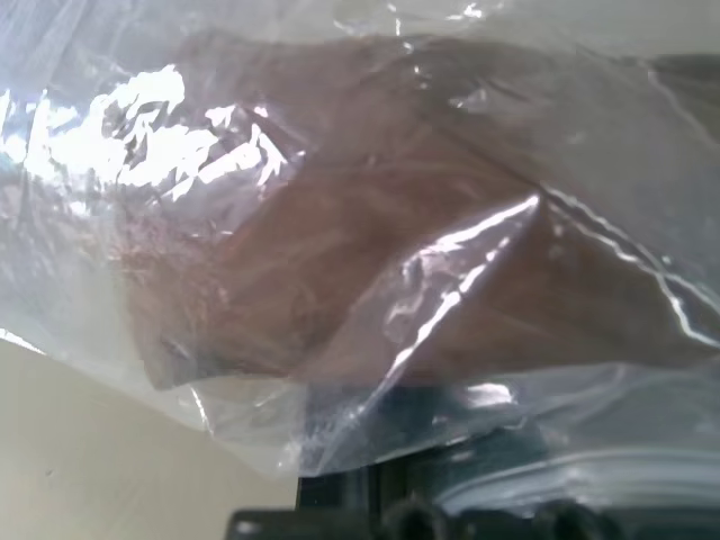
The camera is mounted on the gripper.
How far off is the spot at (362, 392) from whoever took this picture?
The depth is 13.1 centimetres.
If I'm looking through this camera, how far away is the spot at (343, 393)?
It's 13.4 centimetres away.
Which would the camera see as farther away: the spot at (555, 487) or the spot at (698, 136)?
It would be the spot at (698, 136).
